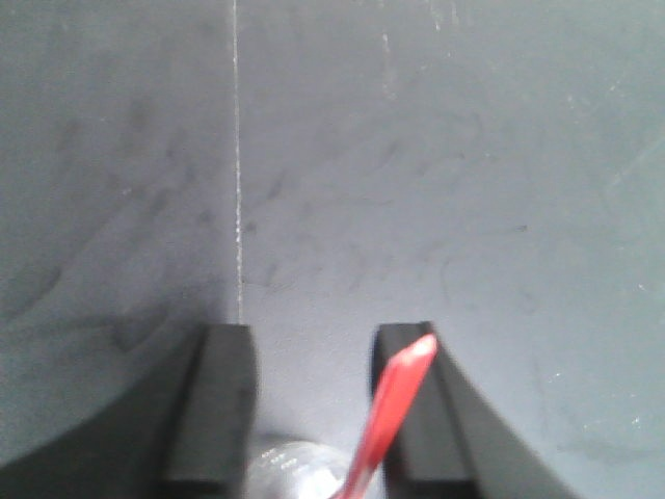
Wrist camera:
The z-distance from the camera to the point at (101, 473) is 62 millimetres.
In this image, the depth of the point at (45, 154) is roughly 176 millimetres.
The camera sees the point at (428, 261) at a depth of 215 millimetres.
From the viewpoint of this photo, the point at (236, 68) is 209 millimetres away.
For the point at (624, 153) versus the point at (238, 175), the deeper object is the point at (624, 153).
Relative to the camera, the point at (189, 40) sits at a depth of 205 millimetres.
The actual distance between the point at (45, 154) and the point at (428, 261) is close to 150 millimetres.
